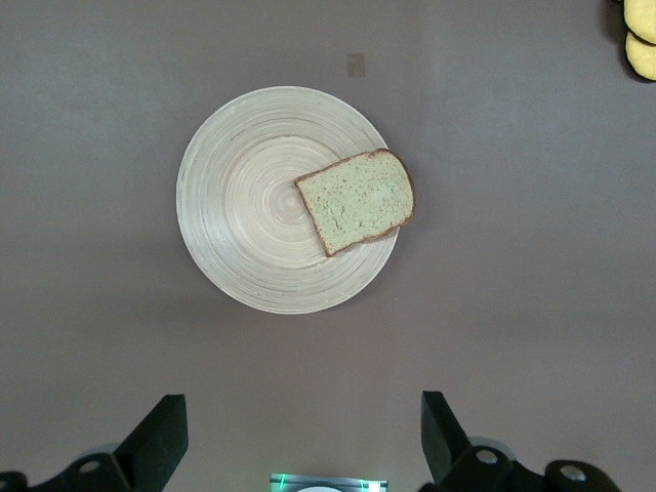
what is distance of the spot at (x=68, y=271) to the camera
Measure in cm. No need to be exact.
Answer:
Close to 59 centimetres.
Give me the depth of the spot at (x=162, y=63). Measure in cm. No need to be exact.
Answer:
Maybe 53 centimetres.
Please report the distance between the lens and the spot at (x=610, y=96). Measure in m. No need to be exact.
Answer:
Close to 0.53 metres.
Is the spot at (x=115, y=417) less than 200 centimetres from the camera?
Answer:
yes
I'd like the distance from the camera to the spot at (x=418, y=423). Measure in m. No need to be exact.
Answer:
Depth: 0.63 metres.
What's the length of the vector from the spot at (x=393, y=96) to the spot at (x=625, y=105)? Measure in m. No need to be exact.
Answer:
0.31 metres or so.
